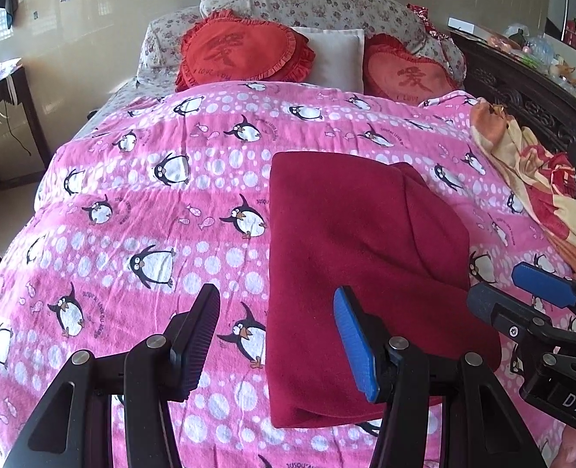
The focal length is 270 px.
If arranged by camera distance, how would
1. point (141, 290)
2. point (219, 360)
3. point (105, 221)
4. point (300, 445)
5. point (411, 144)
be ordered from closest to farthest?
point (300, 445), point (219, 360), point (141, 290), point (105, 221), point (411, 144)

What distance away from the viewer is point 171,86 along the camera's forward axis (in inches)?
27.67

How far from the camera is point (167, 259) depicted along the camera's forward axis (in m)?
0.264

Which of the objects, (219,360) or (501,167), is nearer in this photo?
(219,360)

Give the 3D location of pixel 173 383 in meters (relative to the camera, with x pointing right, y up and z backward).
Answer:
(-0.033, -0.044, -0.064)

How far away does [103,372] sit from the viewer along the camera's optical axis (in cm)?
6.2

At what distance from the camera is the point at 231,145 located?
13.30 inches

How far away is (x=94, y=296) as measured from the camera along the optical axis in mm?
222

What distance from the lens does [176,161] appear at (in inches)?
12.80

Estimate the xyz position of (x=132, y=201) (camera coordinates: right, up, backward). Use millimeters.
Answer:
(-198, 41, -298)

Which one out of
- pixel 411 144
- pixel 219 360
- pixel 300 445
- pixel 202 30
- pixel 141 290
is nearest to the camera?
pixel 300 445

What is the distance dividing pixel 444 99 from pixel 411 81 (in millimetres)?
235

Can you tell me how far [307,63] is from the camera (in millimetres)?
631

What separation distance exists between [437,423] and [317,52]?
868 mm

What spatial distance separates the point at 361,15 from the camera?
2.264 feet

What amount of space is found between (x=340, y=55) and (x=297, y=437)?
0.898 meters

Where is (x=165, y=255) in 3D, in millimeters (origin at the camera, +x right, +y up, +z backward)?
(-132, -23, -267)

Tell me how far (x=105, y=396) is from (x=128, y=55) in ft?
4.606

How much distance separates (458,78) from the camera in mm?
832

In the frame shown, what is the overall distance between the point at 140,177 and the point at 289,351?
294 mm

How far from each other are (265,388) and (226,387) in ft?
0.103

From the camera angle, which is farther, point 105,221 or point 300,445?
point 105,221

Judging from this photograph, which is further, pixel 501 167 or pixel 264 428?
pixel 501 167
